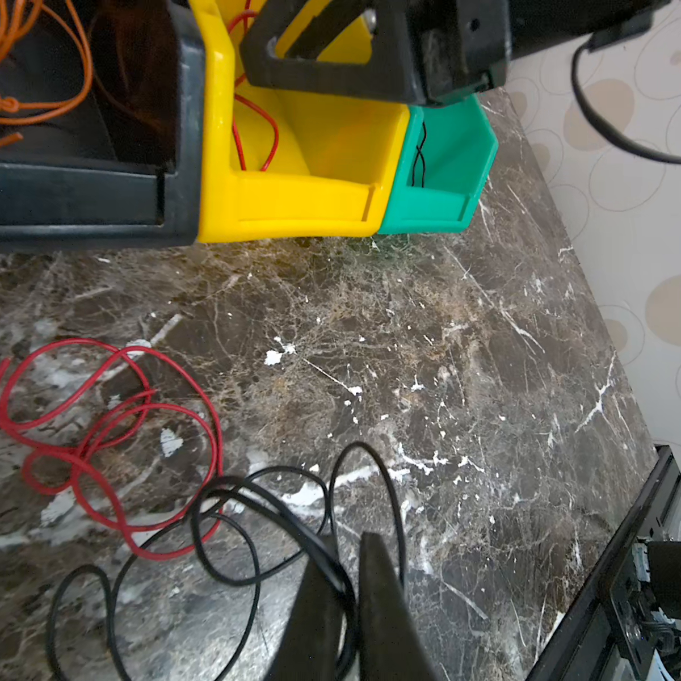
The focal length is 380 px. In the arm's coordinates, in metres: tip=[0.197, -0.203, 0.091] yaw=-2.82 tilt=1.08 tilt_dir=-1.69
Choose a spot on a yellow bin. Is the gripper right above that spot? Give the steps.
Yellow bin: at (323, 188)
Where the gripper would land: (211, 555)
Offset right in the picture: about 0.017 m
Offset up in the picture: about 0.161 m
Picture right, in the arm's axes = (cos(yaw), sin(yaw)) = (cos(-2.82), sin(-2.82)) = (-0.949, -0.316)
Picture up, in the arm's axes = (-sin(yaw), cos(yaw)) = (0.316, -0.949)
Move = offset right * picture right + offset up * picture up = 0.017 * (-0.949, -0.316) + 0.161 * (0.316, -0.949) = (0.035, -0.158) m
Target = tip + move = (0.197, -0.203) + (0.035, -0.158) = (0.232, -0.361) m
Distance to move = sqrt(0.035^2 + (-0.158)^2) = 0.162 m
Lined up (within 0.02 m)? 0.162 >= 0.02, so no
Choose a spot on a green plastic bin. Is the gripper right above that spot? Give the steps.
Green plastic bin: at (437, 206)
Where the gripper would land: (211, 555)
Offset right in the picture: about 0.122 m
Offset up in the picture: about 0.213 m
Picture right, in the arm's axes = (cos(yaw), sin(yaw)) = (cos(-2.82), sin(-2.82)) = (-0.949, -0.316)
Picture up, in the arm's axes = (-sin(yaw), cos(yaw)) = (0.316, -0.949)
Move = offset right * picture right + offset up * picture up = 0.122 * (-0.949, -0.316) + 0.213 * (0.316, -0.949) = (-0.048, -0.241) m
Target = tip + move = (0.197, -0.203) + (-0.048, -0.241) = (0.149, -0.444) m
Distance to move = sqrt((-0.048)^2 + (-0.241)^2) = 0.246 m
Lined up (within 0.02 m)? 0.246 >= 0.02, so no
